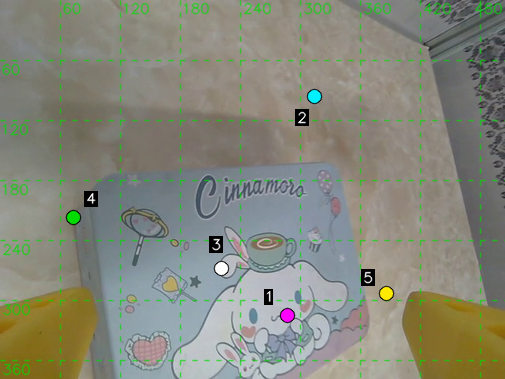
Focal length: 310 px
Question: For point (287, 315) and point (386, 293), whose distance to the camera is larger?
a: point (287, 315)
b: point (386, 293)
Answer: b

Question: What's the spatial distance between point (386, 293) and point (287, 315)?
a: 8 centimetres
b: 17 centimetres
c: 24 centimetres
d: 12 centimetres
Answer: c

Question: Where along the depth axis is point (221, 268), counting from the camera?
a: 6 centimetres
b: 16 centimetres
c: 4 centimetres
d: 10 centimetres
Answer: b

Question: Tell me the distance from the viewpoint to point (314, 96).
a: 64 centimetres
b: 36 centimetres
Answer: b

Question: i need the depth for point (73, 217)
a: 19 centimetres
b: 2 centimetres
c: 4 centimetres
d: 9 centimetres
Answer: a

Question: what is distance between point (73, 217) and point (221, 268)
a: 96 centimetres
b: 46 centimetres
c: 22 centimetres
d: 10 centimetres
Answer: d

